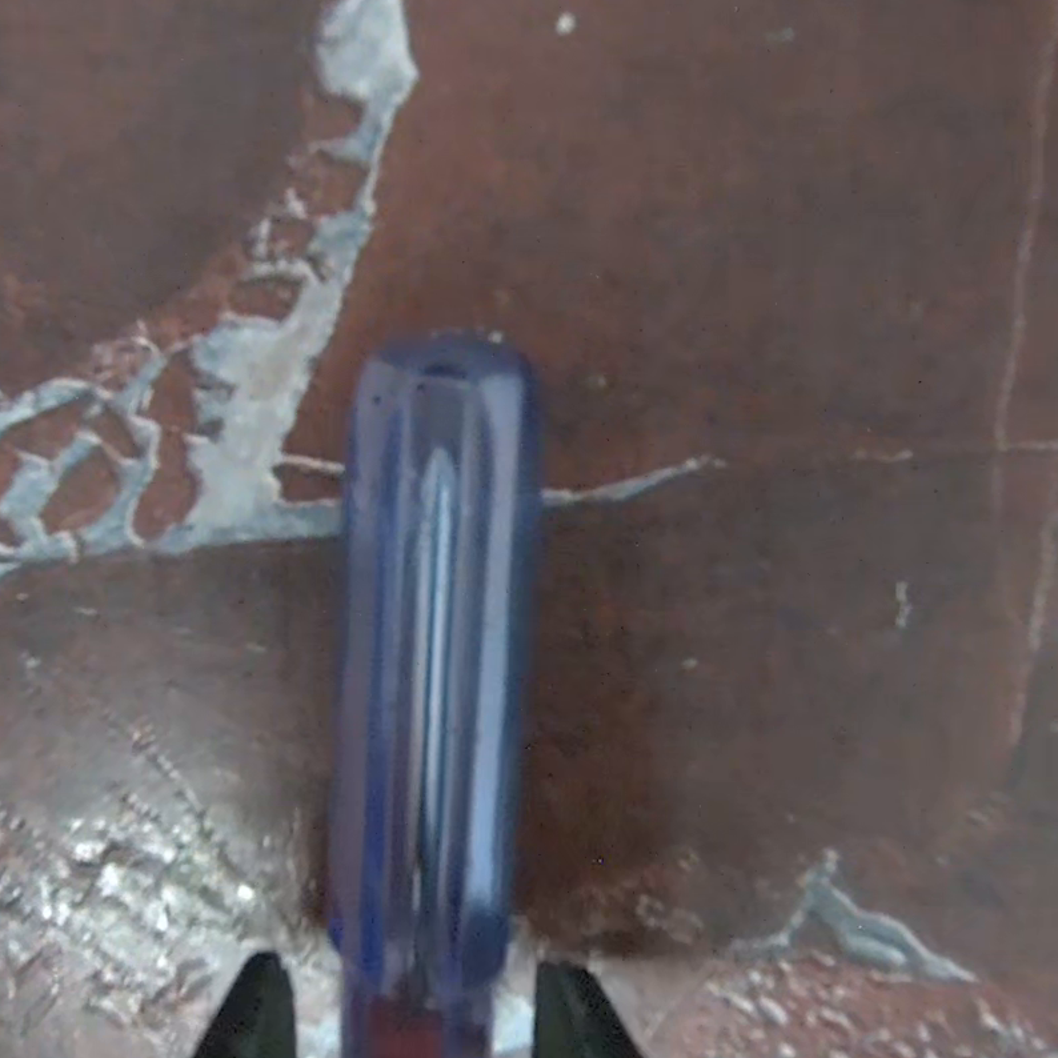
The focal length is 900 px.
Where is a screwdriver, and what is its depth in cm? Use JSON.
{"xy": [444, 416], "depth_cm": 8.0}
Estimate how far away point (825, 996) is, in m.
0.11
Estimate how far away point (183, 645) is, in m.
0.10
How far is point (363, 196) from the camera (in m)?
0.09
